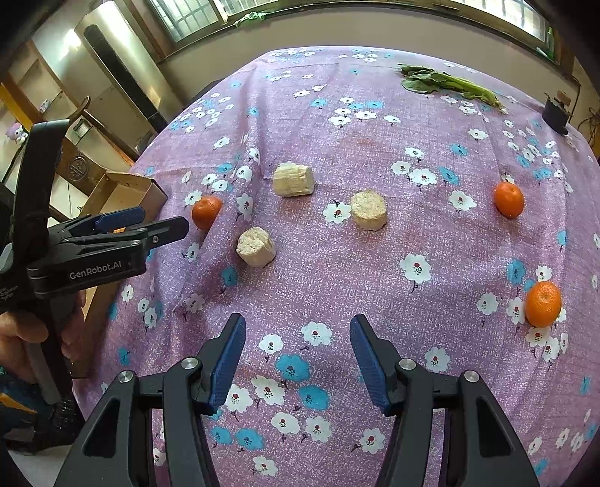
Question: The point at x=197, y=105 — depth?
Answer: 0.383 m

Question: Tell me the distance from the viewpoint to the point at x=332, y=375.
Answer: 0.142 m

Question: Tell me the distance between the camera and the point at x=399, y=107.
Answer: 0.236 m

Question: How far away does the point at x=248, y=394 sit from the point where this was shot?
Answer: 0.151 m

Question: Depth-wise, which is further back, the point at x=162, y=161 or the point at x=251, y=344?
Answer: the point at x=162, y=161

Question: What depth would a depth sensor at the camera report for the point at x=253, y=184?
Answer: 0.207 m

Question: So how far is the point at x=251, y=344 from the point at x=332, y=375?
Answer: 0.064 m

